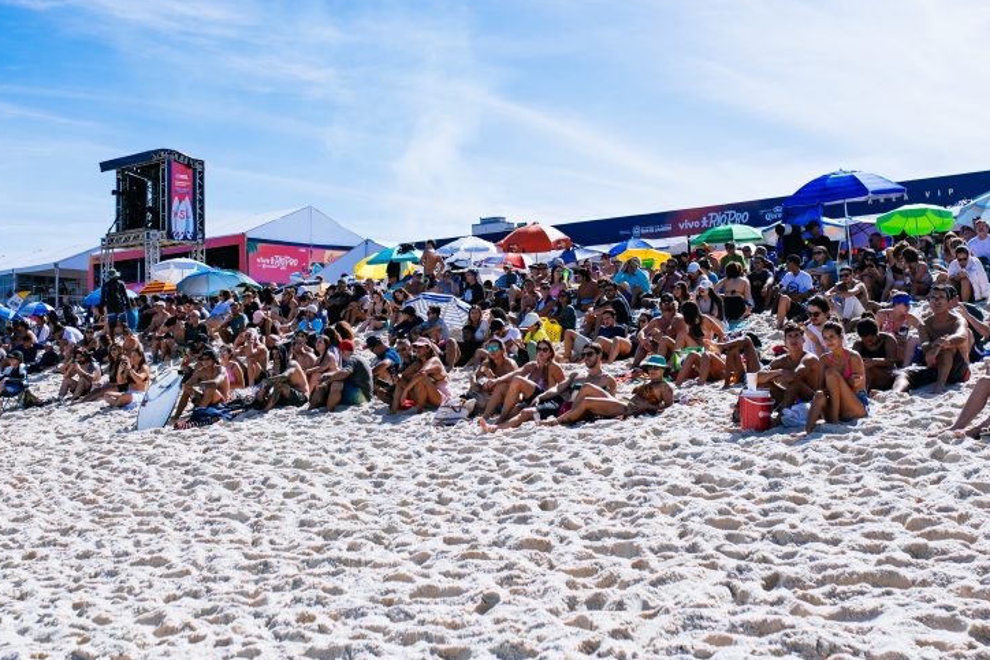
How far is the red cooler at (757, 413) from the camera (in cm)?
726.6
